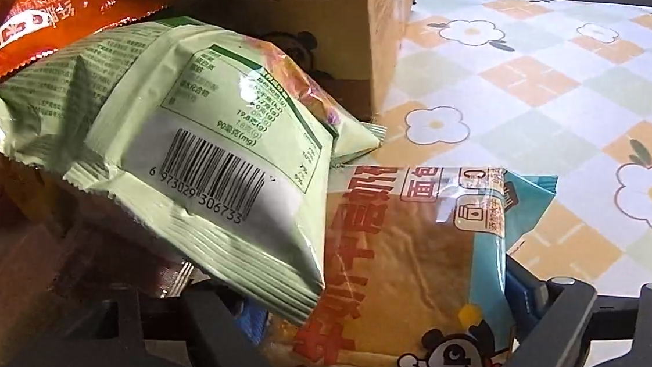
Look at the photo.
To get the green snack bag near column 185, row 120 out of the picture by the longest sideways route, do I slide it left or right?
right
Suppose a robot must pull the barcode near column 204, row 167, not push it, so it ends up further off-centre in the image. Which side of the barcode should the gripper hold, left or right?
left
If the image were rotated by two quarter turns, would the barcode sit on the right or left?
right
